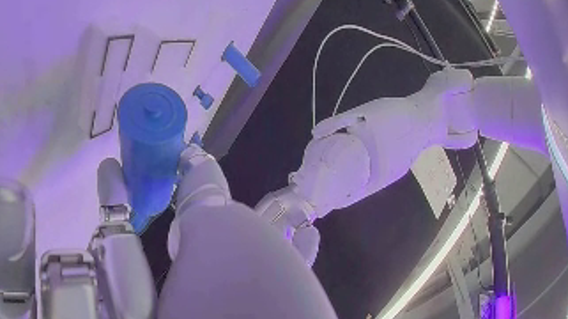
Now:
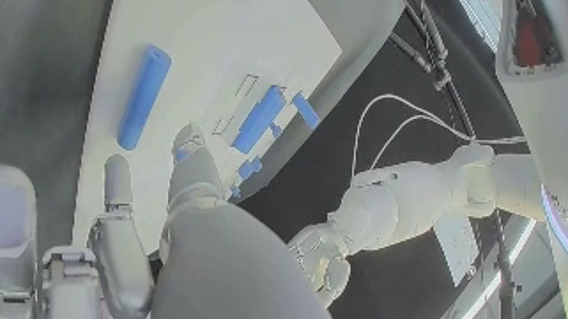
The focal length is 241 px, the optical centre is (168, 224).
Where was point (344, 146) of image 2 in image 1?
[300, 93]
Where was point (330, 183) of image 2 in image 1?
[292, 138]
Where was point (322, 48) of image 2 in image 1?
out of view
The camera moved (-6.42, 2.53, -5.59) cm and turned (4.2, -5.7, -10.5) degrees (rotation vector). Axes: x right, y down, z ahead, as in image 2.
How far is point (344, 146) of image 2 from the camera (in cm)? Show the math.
Same point in image 1: (300, 93)
Lens distortion: too large to triangulate
Estimated depth ≈ 66.8 cm
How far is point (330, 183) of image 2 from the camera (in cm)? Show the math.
Same point in image 1: (292, 138)
Lens distortion: too large to triangulate
Estimated depth ≈ 74.5 cm
